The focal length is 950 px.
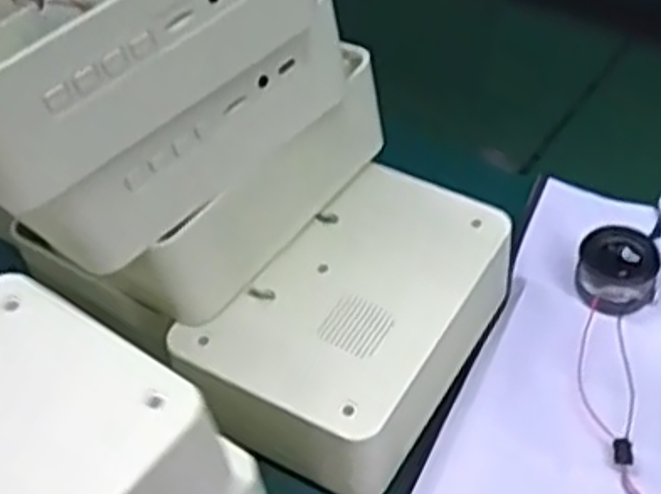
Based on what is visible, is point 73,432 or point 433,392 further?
point 433,392

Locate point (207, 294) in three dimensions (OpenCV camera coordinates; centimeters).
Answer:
(-5.1, 2.0, 39.7)

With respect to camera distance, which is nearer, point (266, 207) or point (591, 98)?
point (266, 207)

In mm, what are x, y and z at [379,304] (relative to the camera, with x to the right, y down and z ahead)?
(21, 25, 402)

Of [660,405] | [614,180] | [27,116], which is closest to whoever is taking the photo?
[27,116]

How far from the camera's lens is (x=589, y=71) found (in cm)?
60.4

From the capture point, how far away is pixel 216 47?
0.34 metres

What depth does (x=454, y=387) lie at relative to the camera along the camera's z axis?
0.43 metres

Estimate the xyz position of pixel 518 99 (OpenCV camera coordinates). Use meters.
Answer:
(0.117, -0.091, 0.588)

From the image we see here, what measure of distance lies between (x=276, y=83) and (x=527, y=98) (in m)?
0.26

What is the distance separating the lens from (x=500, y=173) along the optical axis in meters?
0.55

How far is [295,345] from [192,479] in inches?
3.60

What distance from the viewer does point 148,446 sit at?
29.1 centimetres

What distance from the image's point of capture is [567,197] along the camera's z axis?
510mm

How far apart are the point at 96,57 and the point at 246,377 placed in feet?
0.48

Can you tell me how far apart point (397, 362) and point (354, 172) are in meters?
0.10

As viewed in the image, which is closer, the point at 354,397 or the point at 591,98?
the point at 354,397

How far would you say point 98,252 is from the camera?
0.35 meters

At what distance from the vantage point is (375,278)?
413mm

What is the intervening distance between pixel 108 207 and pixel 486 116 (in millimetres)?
299

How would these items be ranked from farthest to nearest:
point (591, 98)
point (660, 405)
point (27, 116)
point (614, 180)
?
1. point (591, 98)
2. point (614, 180)
3. point (660, 405)
4. point (27, 116)

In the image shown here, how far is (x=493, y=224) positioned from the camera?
0.43 m

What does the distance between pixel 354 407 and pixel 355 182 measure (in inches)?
4.81
